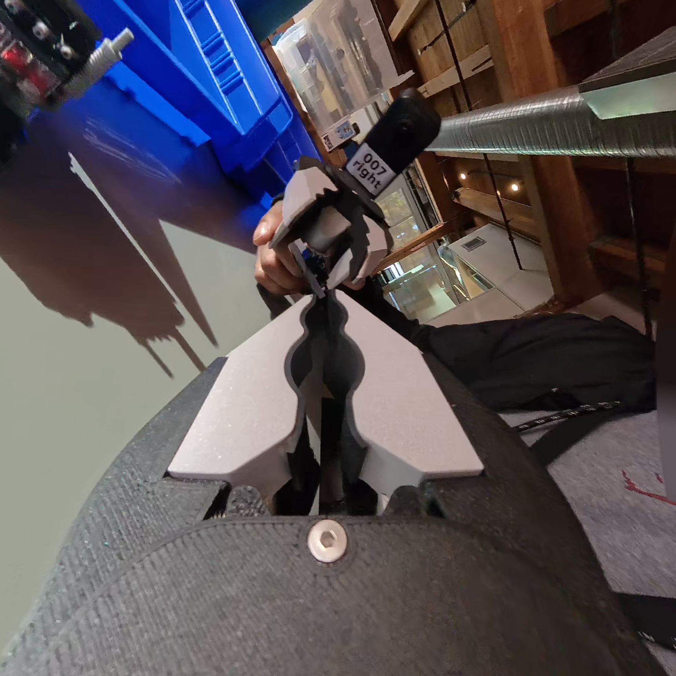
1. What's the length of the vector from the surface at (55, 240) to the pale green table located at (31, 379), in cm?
approx. 6.6 centimetres
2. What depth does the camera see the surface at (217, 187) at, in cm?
approx. 32.8 centimetres
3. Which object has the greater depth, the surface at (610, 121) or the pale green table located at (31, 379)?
the surface at (610, 121)
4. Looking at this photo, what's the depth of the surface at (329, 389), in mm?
approx. 351 millimetres
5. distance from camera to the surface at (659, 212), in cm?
approx. 309.3 centimetres
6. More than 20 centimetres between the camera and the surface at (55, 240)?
no
